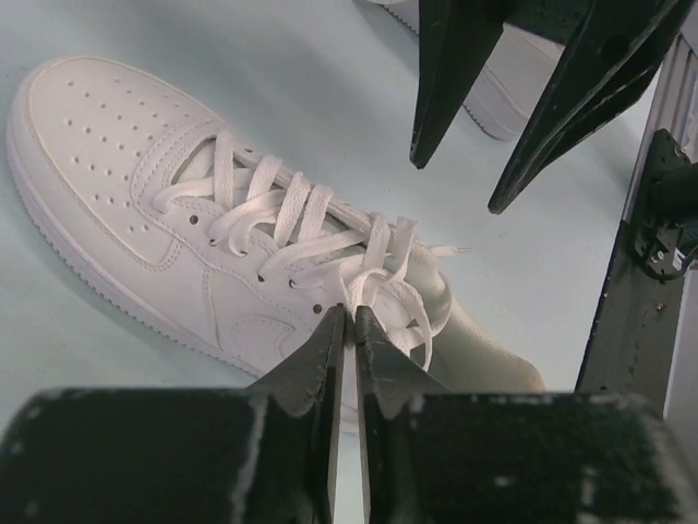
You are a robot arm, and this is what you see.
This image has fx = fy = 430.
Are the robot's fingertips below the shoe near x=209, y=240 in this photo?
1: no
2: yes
2
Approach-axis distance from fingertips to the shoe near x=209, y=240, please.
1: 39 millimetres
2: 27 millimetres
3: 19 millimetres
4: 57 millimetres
1
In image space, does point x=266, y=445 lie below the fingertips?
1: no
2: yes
2
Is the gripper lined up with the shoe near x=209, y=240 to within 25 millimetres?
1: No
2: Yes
1
